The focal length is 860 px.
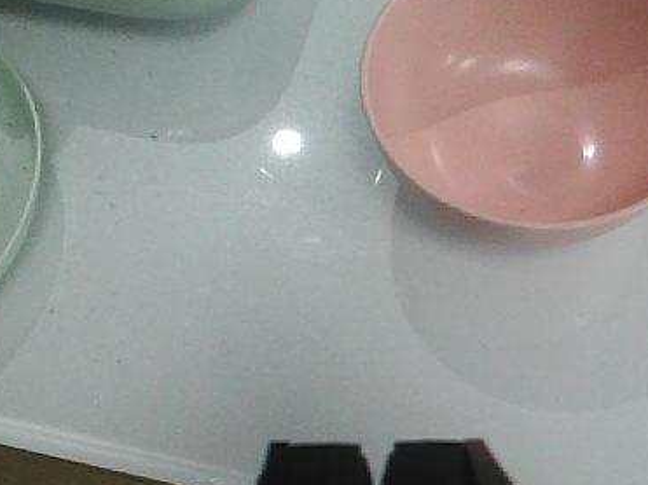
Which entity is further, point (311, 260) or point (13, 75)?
point (13, 75)

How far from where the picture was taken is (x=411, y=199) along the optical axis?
1.234 feet

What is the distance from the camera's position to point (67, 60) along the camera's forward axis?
0.421 meters

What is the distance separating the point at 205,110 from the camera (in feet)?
1.325

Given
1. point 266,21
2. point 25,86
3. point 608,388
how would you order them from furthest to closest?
point 266,21, point 25,86, point 608,388

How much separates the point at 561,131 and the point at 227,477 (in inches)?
7.86

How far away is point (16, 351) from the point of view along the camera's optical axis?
1.164 feet

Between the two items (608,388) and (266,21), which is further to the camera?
(266,21)

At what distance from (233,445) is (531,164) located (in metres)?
0.170

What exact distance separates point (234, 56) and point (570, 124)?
0.161 meters

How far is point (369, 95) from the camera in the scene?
34.7cm

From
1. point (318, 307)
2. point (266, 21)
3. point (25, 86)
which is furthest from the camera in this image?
point (266, 21)

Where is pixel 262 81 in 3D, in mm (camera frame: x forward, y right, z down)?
(410, -29, -76)

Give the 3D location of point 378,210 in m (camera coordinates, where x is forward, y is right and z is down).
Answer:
(0.375, 0.024, -0.014)

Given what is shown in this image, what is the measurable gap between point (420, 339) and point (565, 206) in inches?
3.22

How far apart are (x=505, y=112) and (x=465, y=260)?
7.0 centimetres

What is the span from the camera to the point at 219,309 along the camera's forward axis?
1.175 ft

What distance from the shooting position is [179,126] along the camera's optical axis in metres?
0.400

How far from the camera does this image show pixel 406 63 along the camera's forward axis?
0.369 metres

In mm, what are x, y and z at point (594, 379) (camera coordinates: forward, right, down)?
(333, 107, 54)

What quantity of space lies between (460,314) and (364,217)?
0.061m

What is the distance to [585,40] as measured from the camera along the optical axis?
36.5 cm

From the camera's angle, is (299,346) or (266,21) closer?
(299,346)
